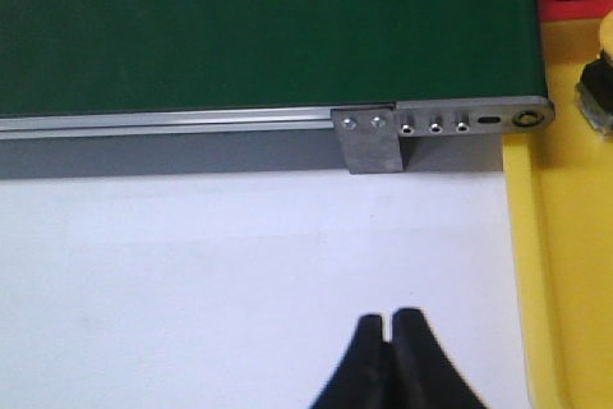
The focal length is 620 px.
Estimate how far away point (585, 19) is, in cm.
37.9
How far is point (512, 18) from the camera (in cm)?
33.6
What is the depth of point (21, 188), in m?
0.404
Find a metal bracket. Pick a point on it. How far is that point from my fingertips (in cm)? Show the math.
Where the fingertips would meet: pixel (397, 360), depth ~ 11.7 cm
Metal bracket: pixel (370, 133), depth ~ 33.8 cm
Forward = object depth - fingertip depth = 33.8 - 11.7 = 22.1 cm
Right of the fingertips ~ -1.3 cm
Down from the fingertips ~ -6.3 cm
Total distance = sqrt(forward**2 + right**2 + down**2) = sqrt(22.1**2 + (-1.3)**2 + (-6.3)**2) = 23.0 cm
